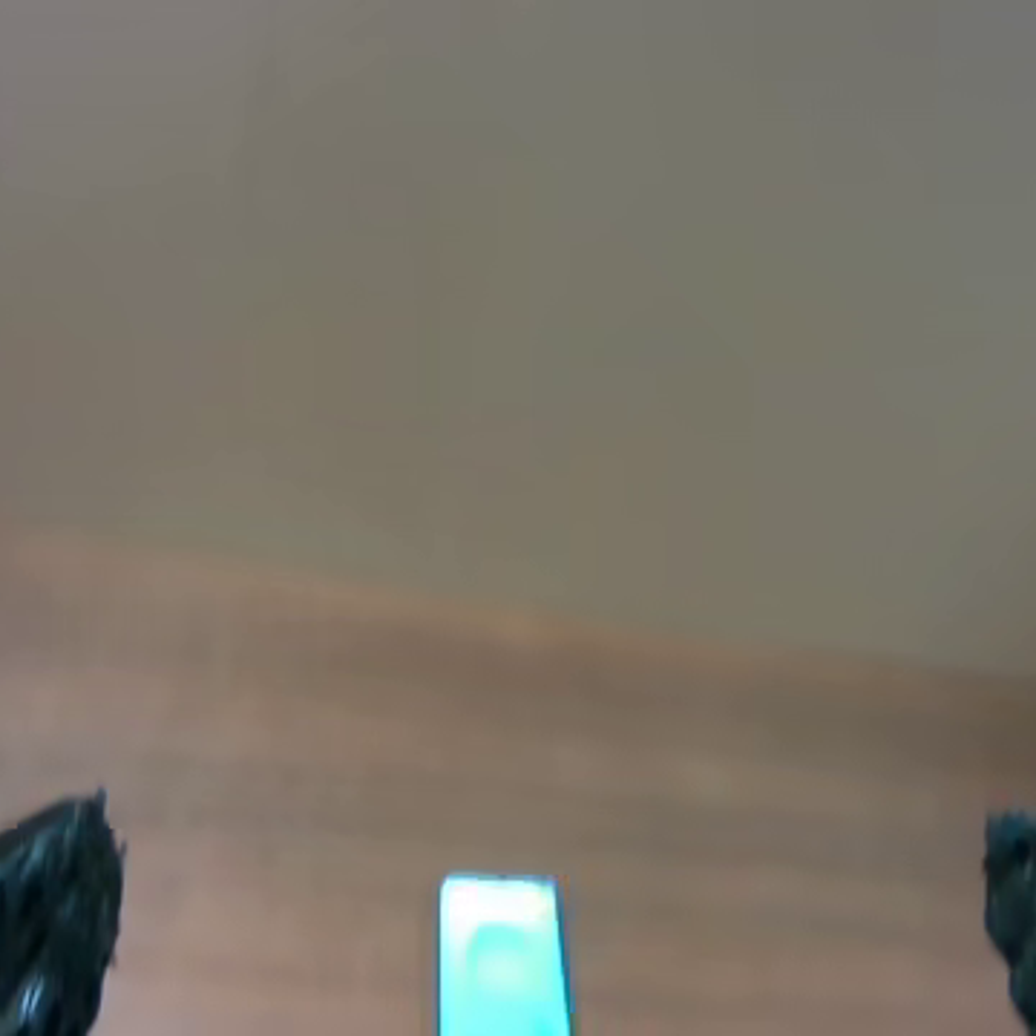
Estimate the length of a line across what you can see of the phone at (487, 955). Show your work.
True span ≈ 6.7 cm
Edges: (438, 955), (562, 955)
Span in the image = 562 - 438 = 124 px
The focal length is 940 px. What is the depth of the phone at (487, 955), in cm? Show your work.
Distance from the camera = focal length × true span / span in the image = 940 × 6.7 / 124 = 50.8 cm
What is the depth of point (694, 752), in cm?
67.2
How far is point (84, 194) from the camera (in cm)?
57.5
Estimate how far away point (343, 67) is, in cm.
54.4
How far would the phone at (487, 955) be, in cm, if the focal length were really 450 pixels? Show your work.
Distance from the camera = focal length × true span / span in the image = 450 × 6.7 / 124 = 24.3 cm
